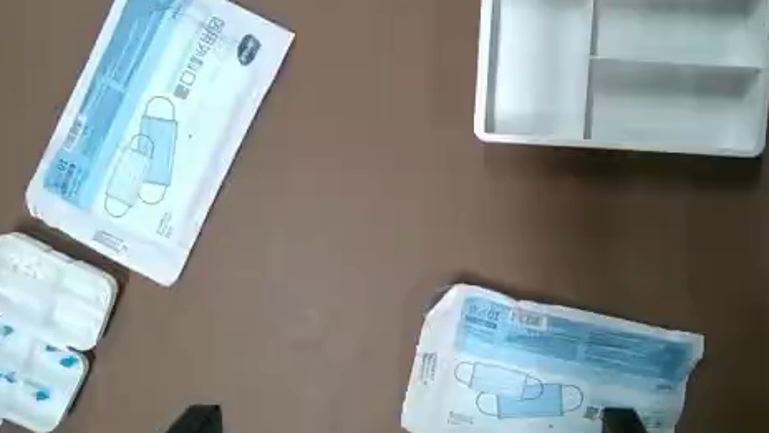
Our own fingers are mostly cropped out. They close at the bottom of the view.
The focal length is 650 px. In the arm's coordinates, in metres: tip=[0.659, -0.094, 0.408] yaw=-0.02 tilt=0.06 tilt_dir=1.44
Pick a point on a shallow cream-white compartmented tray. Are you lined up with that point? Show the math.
Shallow cream-white compartmented tray: at (600, 57)
Spot straight below the gripper: (445, 233)
Offset right in the picture ≈ 0.131 m
Offset up in the picture ≈ 0.150 m
Picture right, in the arm's axes = (cos(yaw), sin(yaw)) = (cos(-0.02), sin(-0.02)) = (1.000, -0.020)
Picture up, in the arm's axes = (-sin(yaw), cos(yaw)) = (0.020, 1.000)
Move = offset right * picture right + offset up * picture up = 0.131 * (1.000, -0.020) + 0.150 * (0.020, 1.000) = (0.134, 0.147) m
New position = tip + move = (0.659, -0.094) + (0.134, 0.147) = (0.793, 0.053) m
Distance to move = sqrt(0.134^2 + 0.147^2) = 0.199 m
Lined up (within 0.02 m)? 0.199 >= 0.02, so no
